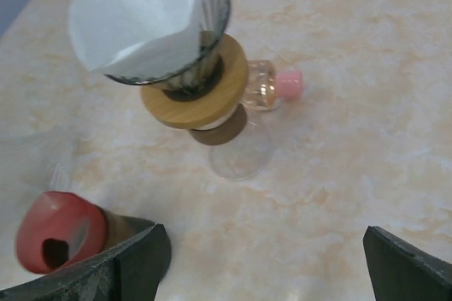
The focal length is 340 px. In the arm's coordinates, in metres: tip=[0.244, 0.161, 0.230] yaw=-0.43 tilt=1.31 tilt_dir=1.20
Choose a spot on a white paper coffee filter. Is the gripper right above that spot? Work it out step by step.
White paper coffee filter: at (137, 24)
Going straight down, the gripper lands at: (312, 296)
Error right in the picture ≈ -0.097 m
Error up in the picture ≈ 0.164 m
Picture right, in the arm's axes = (cos(yaw), sin(yaw)) = (cos(-0.43), sin(-0.43)) = (0.909, -0.417)
Picture up, in the arm's axes = (-sin(yaw), cos(yaw)) = (0.417, 0.909)
Move = error right · picture right + error up · picture up = -0.097 · (0.909, -0.417) + 0.164 · (0.417, 0.909) = (-0.020, 0.190) m
New position = tip + move = (0.244, 0.161) + (-0.020, 0.190) = (0.224, 0.351) m
Distance to move = √((-0.020)² + 0.190²) = 0.191 m
Lined up (within 0.02 m)? 0.191 ≥ 0.02, so no
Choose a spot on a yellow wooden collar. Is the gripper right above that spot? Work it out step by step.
Yellow wooden collar: at (201, 100)
Going straight down, the gripper lands at: (312, 296)
Error right in the picture ≈ -0.072 m
Error up in the picture ≈ 0.141 m
Picture right, in the arm's axes = (cos(yaw), sin(yaw)) = (cos(-0.43), sin(-0.43)) = (0.909, -0.417)
Picture up, in the arm's axes = (-sin(yaw), cos(yaw)) = (0.417, 0.909)
Move = error right · picture right + error up · picture up = -0.072 · (0.909, -0.417) + 0.141 · (0.417, 0.909) = (-0.007, 0.158) m
New position = tip + move = (0.244, 0.161) + (-0.007, 0.158) = (0.237, 0.319) m
Distance to move = √((-0.007)² + 0.158²) = 0.158 m
Lined up (within 0.02 m)? 0.158 ≥ 0.02, so no
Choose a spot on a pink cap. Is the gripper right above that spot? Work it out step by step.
Pink cap: at (278, 86)
Going straight down, the gripper lands at: (312, 296)
Error right in the picture ≈ -0.026 m
Error up in the picture ≈ 0.237 m
Picture right, in the arm's axes = (cos(yaw), sin(yaw)) = (cos(-0.43), sin(-0.43)) = (0.909, -0.417)
Picture up, in the arm's axes = (-sin(yaw), cos(yaw)) = (0.417, 0.909)
Move = error right · picture right + error up · picture up = -0.026 · (0.909, -0.417) + 0.237 · (0.417, 0.909) = (0.075, 0.226) m
New position = tip + move = (0.244, 0.161) + (0.075, 0.226) = (0.319, 0.387) m
Distance to move = √(0.075² + 0.226²) = 0.238 m
Lined up (within 0.02 m)? 0.238 ≥ 0.02, so no
